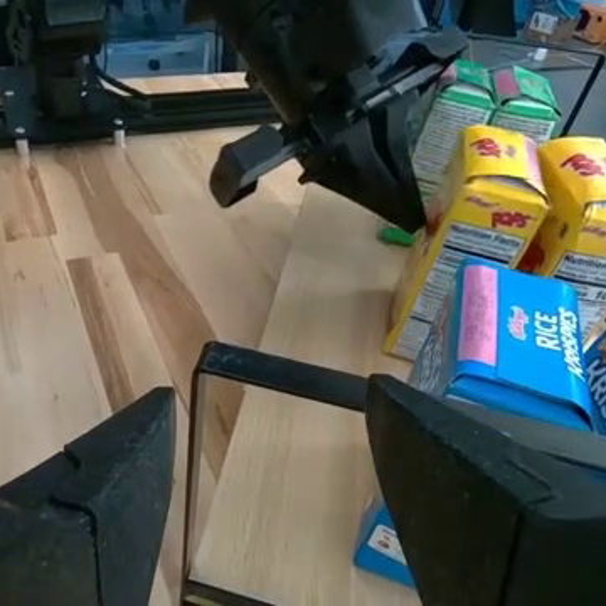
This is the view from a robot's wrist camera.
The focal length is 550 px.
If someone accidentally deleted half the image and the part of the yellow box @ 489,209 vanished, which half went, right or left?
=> right
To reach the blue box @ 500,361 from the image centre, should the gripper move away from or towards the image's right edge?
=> towards
